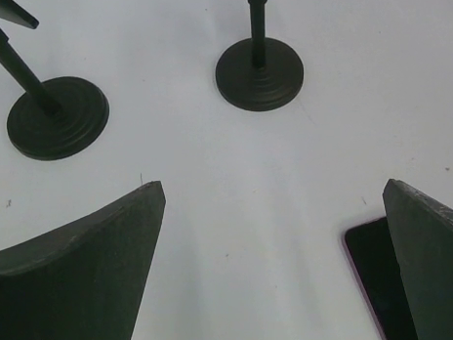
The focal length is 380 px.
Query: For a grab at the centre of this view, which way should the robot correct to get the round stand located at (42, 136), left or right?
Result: left
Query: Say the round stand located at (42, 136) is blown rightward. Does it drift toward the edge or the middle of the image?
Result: the middle
